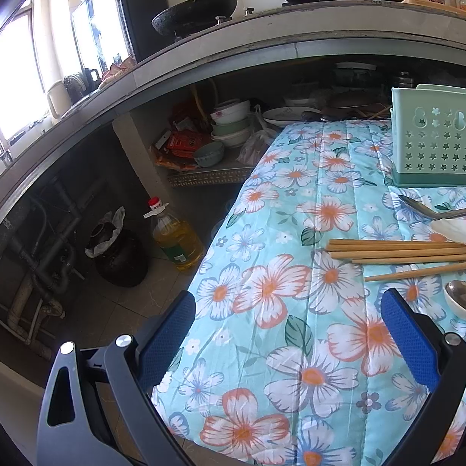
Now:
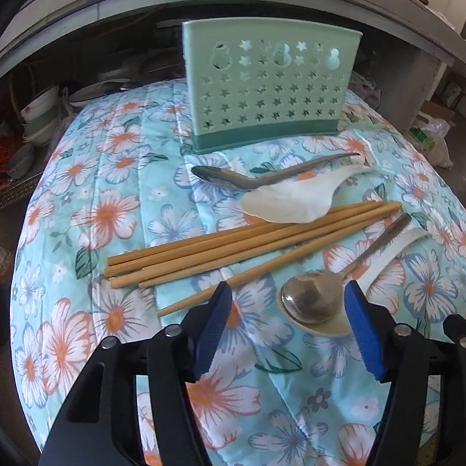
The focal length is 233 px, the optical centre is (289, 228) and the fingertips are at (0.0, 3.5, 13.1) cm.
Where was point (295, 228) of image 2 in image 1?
[460, 249]
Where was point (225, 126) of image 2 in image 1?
[419, 170]
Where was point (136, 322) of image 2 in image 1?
[346, 281]
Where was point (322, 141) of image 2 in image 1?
out of view
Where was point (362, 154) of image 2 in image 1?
out of view
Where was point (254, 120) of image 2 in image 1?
[439, 169]
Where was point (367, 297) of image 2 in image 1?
out of view
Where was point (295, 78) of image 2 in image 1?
out of view
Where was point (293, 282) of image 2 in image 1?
[454, 282]
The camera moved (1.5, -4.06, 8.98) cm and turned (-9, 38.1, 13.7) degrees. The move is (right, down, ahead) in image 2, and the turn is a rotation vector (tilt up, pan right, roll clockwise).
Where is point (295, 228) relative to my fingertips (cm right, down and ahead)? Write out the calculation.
Match in image 1: (460, 249)
Lens distortion: too large to triangulate
Depth ≈ 18.1 cm
Right of the camera = (x - centre x) * depth / focal length = (295 - 289) * 18.1 / 233 = 0.5 cm
Down from the camera = (y - centre y) * depth / focal length = (228 - 228) * 18.1 / 233 = 0.0 cm
From the fingertips = (right, down, depth) - fingertips = (0.5, 0.0, 18.1) - (0.0, 3.5, 13.1) = (0.5, -3.5, 5.0) cm
Would the fingertips close on that exact spot? no
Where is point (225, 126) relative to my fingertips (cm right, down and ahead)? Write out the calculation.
Match in image 1: (419, 170)
Lens distortion: too large to triangulate
Depth ≈ 22.4 cm
Right of the camera ≈ -6.7 cm
Down from the camera ≈ -10.8 cm
From the fingertips = (right, down, depth) - fingertips = (-6.7, -10.8, 22.4) - (0.0, 3.5, 13.1) = (-6.7, -14.3, 9.3) cm
Would the fingertips close on that exact spot? no
